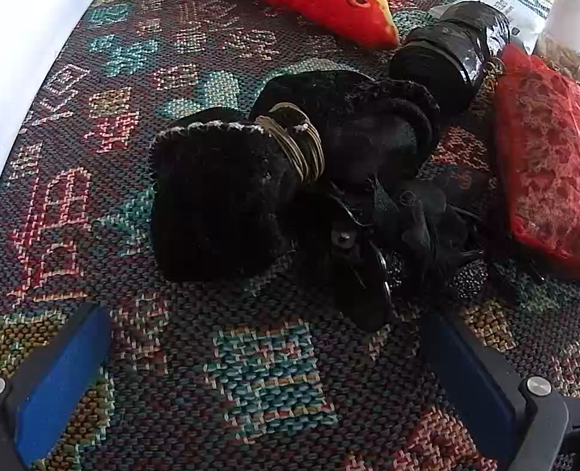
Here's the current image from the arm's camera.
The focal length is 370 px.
the surface at [4, 405] compared to the surface at [573, 151], nearer:
The surface at [4, 405].
the surface at [77, 35] compared to the surface at [431, 314], nearer:
The surface at [431, 314].
the surface at [377, 46] compared to the surface at [16, 385], nearer:
The surface at [16, 385].
camera range to the surface at [93, 384]:
9.8 cm.
the surface at [377, 46] / the surface at [16, 385] distance:
22.6 cm.
